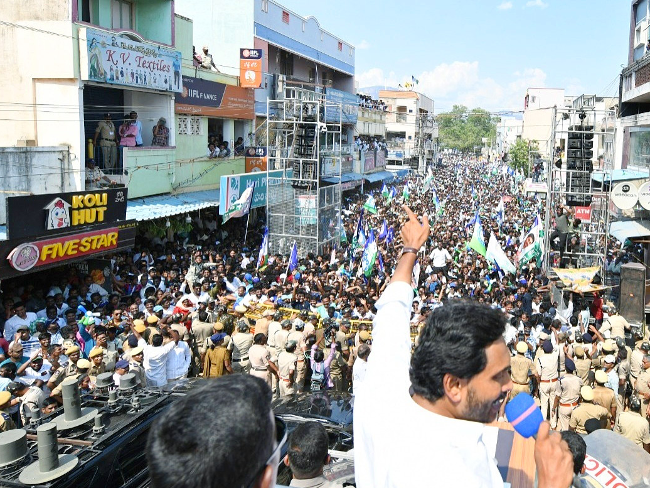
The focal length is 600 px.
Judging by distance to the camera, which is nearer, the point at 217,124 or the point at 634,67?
the point at 634,67

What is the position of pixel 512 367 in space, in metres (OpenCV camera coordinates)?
(2.28, 1.50, 7.40)

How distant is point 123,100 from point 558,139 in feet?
129

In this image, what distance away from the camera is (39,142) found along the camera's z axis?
14.2m

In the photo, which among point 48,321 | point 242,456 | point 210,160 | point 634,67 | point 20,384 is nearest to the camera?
point 242,456

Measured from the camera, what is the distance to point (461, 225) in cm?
2239

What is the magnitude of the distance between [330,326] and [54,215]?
5.59 m

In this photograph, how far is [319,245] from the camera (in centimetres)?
1590

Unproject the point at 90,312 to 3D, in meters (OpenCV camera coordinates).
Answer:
(-3.98, 1.16, 10.17)

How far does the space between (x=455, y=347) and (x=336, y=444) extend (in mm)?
2810

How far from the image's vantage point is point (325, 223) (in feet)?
54.7

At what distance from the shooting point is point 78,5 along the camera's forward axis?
46.3ft

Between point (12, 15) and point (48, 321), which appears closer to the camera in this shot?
point (48, 321)

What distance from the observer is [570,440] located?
10.4 feet

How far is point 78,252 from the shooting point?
11.5 metres

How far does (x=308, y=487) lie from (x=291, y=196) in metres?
13.3

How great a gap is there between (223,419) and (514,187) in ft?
128

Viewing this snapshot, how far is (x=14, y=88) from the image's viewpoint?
13915mm

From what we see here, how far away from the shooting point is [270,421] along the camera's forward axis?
57.6 inches

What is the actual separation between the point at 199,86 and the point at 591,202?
12.3m

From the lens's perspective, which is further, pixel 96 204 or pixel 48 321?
pixel 96 204

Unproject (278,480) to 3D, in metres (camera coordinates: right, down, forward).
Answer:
(-0.29, 1.45, 3.71)

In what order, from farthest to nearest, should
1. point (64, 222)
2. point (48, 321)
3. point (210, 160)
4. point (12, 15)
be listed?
point (210, 160) > point (12, 15) > point (64, 222) > point (48, 321)
